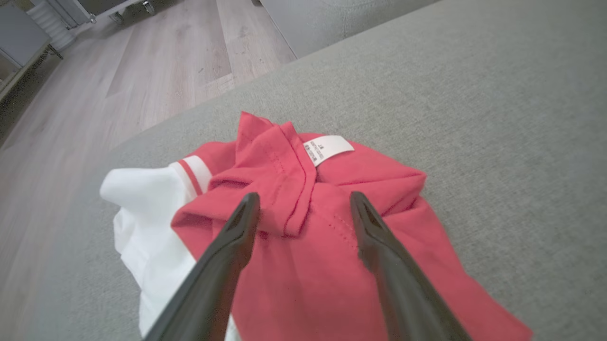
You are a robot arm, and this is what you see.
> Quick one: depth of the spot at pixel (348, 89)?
Approximately 0.218 m
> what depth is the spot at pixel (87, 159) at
Approximately 0.948 m
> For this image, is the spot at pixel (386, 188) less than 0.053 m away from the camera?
No
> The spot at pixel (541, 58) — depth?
Approximately 0.178 m
